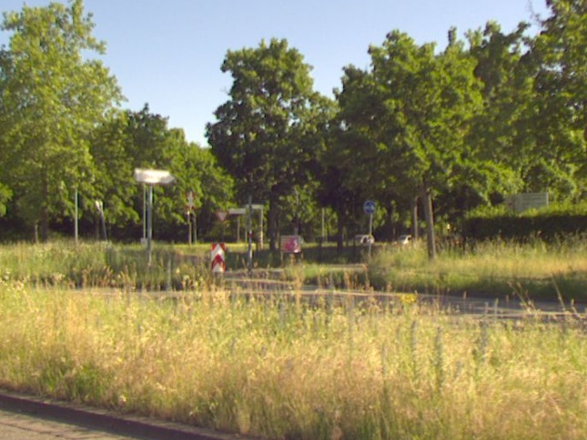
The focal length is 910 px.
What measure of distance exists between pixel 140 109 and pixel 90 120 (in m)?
2.74

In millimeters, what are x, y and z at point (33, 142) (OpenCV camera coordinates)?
(-13154, -3804, 45081)

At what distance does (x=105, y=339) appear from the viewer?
26.9 feet

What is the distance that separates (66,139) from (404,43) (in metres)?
19.0

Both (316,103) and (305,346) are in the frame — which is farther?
(316,103)

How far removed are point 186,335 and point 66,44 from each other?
42.1 m

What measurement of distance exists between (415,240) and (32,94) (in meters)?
20.2

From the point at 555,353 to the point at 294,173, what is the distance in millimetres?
42565

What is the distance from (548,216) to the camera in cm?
4096

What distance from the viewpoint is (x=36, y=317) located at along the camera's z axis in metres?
10.0

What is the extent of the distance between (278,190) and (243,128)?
13.5 ft

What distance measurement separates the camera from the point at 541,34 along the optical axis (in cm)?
3154

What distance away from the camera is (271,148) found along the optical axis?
158 feet

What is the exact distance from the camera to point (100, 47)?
4679cm

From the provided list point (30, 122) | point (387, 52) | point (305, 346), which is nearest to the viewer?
point (305, 346)

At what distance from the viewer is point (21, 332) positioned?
895 cm

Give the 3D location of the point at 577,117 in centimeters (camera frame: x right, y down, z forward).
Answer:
(844, -299, 2764)

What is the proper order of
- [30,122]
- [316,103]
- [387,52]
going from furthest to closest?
[316,103], [30,122], [387,52]

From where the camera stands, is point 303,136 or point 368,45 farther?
point 303,136

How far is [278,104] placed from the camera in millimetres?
50717

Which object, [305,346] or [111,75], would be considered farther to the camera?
[111,75]

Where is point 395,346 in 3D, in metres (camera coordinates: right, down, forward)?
(0.83, 1.02, 7.55)

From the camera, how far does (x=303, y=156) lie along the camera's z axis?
47679 millimetres
